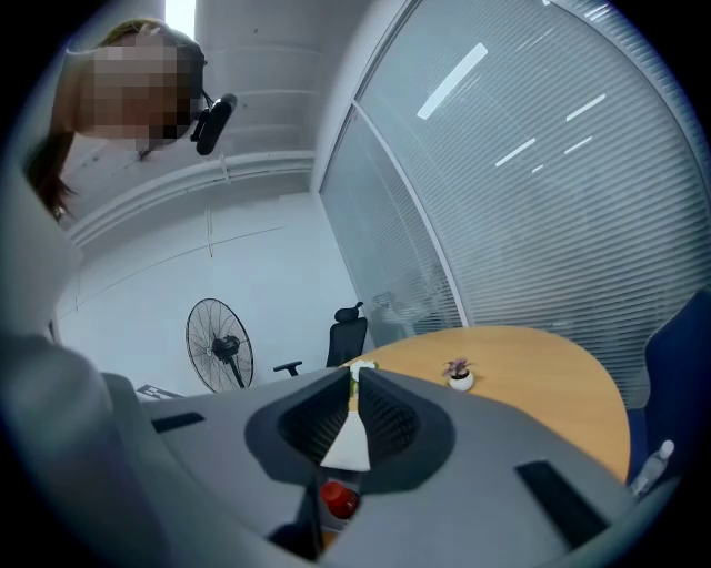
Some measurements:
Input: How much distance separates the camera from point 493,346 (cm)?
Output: It's roughly 48.1 cm from the lens.
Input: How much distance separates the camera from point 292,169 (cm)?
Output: It's roughly 171.2 cm from the lens.
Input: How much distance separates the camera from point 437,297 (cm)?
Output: It's roughly 89.3 cm from the lens.
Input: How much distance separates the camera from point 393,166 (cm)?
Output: It's roughly 86.1 cm from the lens.
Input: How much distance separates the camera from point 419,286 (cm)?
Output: It's roughly 99.2 cm from the lens.
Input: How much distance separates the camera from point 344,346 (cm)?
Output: It's roughly 136.2 cm from the lens.
